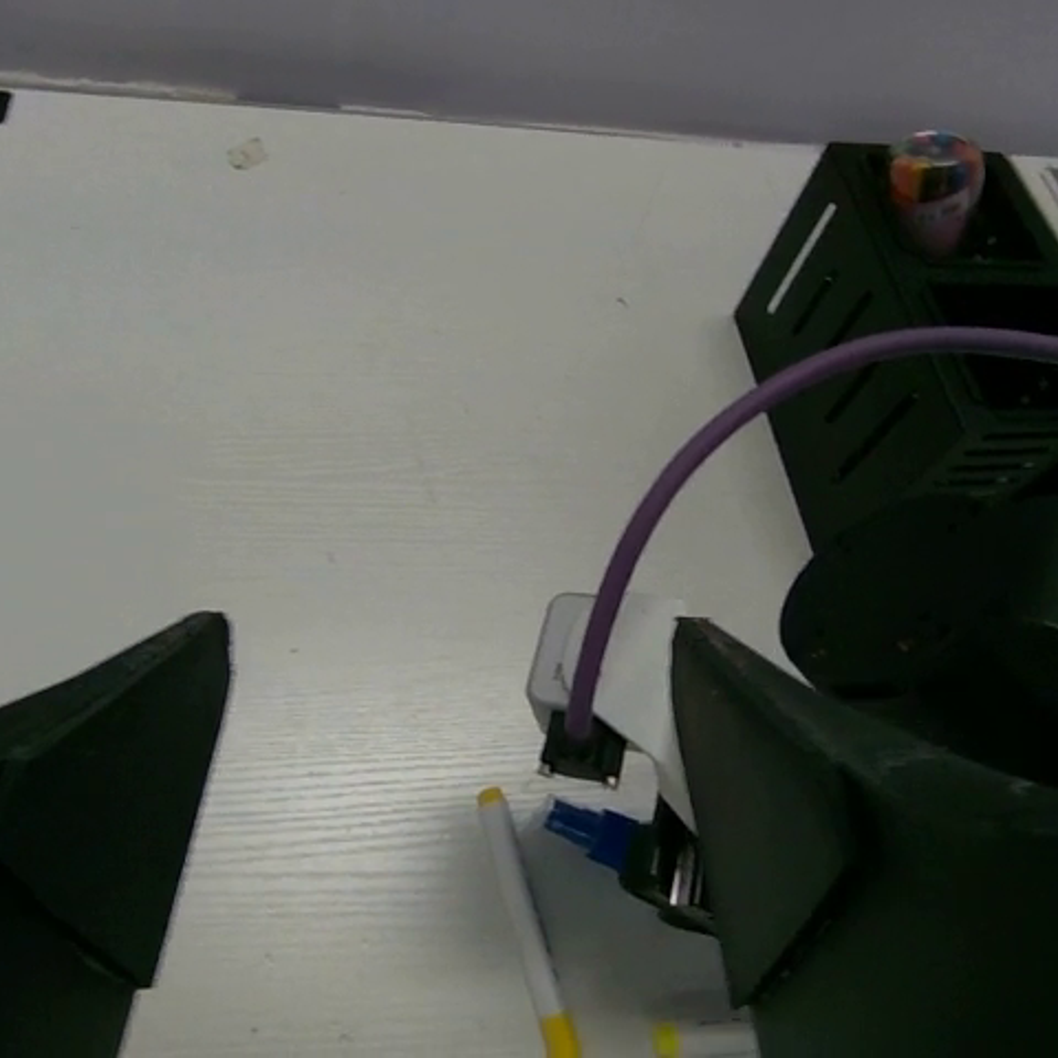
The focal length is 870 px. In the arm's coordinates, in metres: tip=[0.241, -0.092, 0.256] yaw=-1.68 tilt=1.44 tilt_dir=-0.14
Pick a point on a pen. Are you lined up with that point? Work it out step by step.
Pen: at (541, 979)
Going straight down, the gripper lands at: (357, 885)
Offset right in the picture ≈ 0.076 m
Offset up in the picture ≈ -0.034 m
Picture right, in the arm's axes = (cos(yaw), sin(yaw)) = (cos(-1.68), sin(-1.68)) = (-0.109, -0.994)
Picture up, in the arm's axes = (-sin(yaw), cos(yaw)) = (0.994, -0.109)
Move = offset right × picture right + offset up × picture up = 0.076 × (-0.109, -0.994) + (-0.034) × (0.994, -0.109) = (-0.042, -0.072) m
Target = tip + move = (0.241, -0.092) + (-0.042, -0.072) = (0.199, -0.164) m
Distance to move = √((-0.042)² + (-0.072)²) = 0.083 m
Lined up (within 0.02 m)? 0.083 ≥ 0.02, so no
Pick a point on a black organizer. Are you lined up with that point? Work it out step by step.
Black organizer: at (986, 428)
Going straight down, the gripper lands at: (357, 885)
Offset right in the picture ≈ 0.246 m
Offset up in the picture ≈ 0.169 m
Picture right, in the arm's axes = (cos(yaw), sin(yaw)) = (cos(-1.68), sin(-1.68)) = (-0.109, -0.994)
Picture up, in the arm's axes = (-sin(yaw), cos(yaw)) = (0.994, -0.109)
Move = offset right × picture right + offset up × picture up = 0.246 × (-0.109, -0.994) + 0.169 × (0.994, -0.109) = (0.141, -0.263) m
Target = tip + move = (0.241, -0.092) + (0.141, -0.263) = (0.382, -0.355) m
Distance to move = √(0.141² + (-0.263)²) = 0.298 m
Lined up (within 0.02 m)? 0.298 ≥ 0.02, so no
